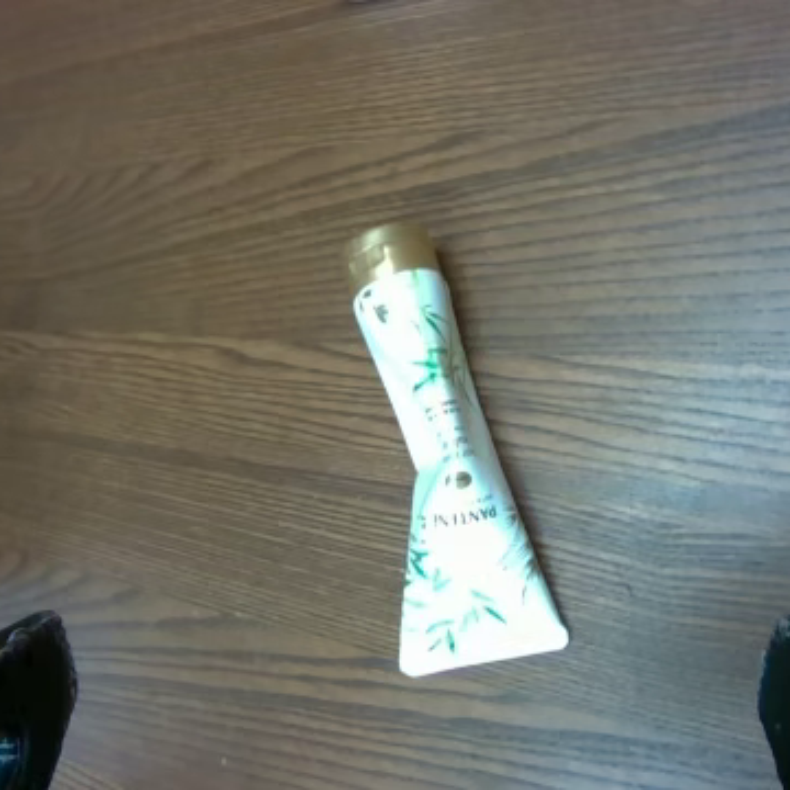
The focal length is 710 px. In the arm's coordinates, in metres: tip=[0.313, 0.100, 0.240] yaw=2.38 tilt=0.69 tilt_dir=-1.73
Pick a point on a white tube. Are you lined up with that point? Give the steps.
White tube: pixel (479, 617)
Spot straight below the gripper: (651, 536)
Offset right in the picture: about -0.071 m
Offset up in the picture: about -0.037 m
Picture right, in the arm's axes = (cos(yaw), sin(yaw)) = (cos(2.38), sin(2.38)) = (-0.724, 0.690)
Picture up, in the arm's axes = (-sin(yaw), cos(yaw)) = (-0.690, -0.724)
Move = offset right * picture right + offset up * picture up = -0.071 * (-0.724, 0.690) + (-0.037) * (-0.690, -0.724) = (0.077, -0.022) m
Target = tip + move = (0.313, 0.100) + (0.077, -0.022) = (0.390, 0.078) m
Length of the move = sqrt(0.077^2 + (-0.022)^2) = 0.080 m
Lined up (within 0.02 m)? 0.080 >= 0.02, so no
